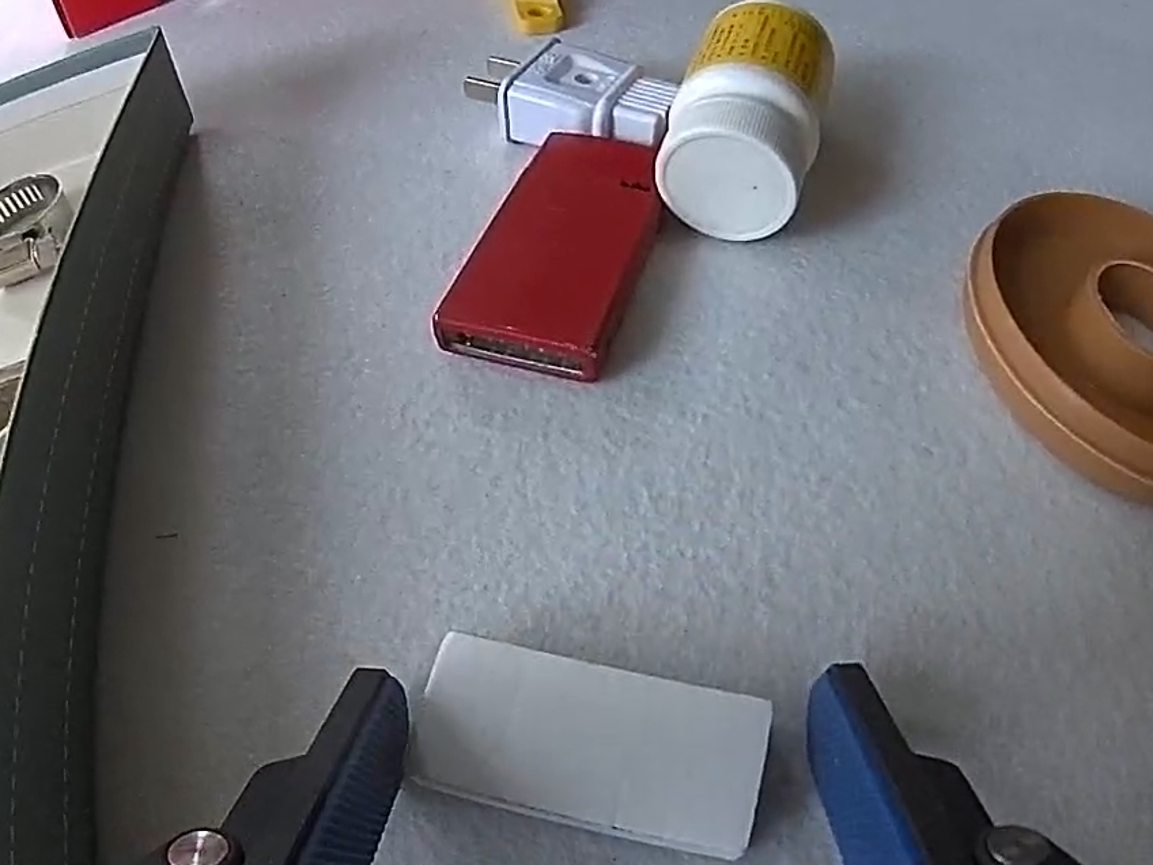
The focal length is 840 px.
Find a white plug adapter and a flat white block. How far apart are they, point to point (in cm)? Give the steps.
White plug adapter: at (571, 91), depth ~ 18.8 cm
Flat white block: at (592, 763), depth ~ 11.0 cm
Gap across the image ~ 13.3 cm
Depth gap = 18.8 - 11.0 = 7.8 cm
Distance = sqrt(gap across the image**2 + depth gap**2) = sqrt(13.3**2 + 7.8**2) = 15.4 cm
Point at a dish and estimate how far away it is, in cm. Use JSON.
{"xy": [1122, 350], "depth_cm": 14.5}
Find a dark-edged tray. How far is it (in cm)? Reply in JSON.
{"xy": [68, 391], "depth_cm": 13.0}
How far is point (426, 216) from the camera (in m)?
0.188
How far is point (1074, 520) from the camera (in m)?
0.140
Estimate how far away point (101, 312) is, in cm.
14.7
